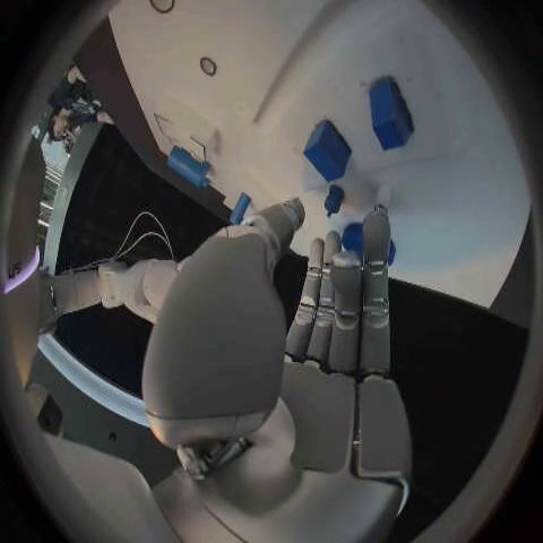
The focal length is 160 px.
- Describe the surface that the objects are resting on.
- They are resting on a smooth, white tabletop.
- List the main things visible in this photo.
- A grey robotic hand, another robot arm, several blue objects on a white surface, and a person in the background are visible.
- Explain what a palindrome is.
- A palindrome is a word or phrase that reads the same forwards and backwards, such as "level".
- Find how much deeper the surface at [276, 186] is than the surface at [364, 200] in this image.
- The surface at [276, 186] is more remote from the camera than the surface at [364, 200] by 5.6 cm.
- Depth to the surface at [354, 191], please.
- The range from the camera to the surface at [354, 191] is 9.6 cm.
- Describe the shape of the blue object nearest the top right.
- A rectangular block
